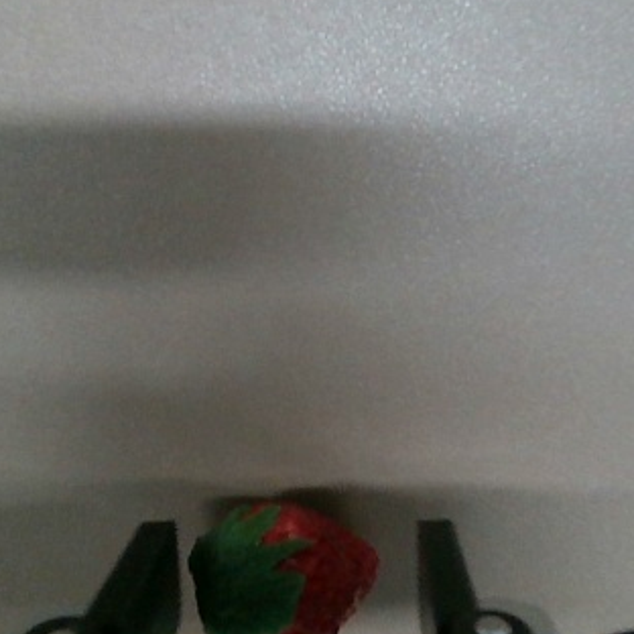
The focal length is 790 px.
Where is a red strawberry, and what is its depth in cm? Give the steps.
Pixel: (279, 572)
Edges: (206, 535), (338, 630)
Size in pixels = sqrt((338 - 206)^2 + (630 - 535)^2) = 163 px
True size: about 3.2 cm
Depth = focal length * true size / size in pixels = 790 * 3.2 / 163 = 15.5 cm
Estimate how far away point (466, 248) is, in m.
0.16
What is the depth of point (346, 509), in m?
0.17
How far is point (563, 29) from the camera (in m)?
0.15
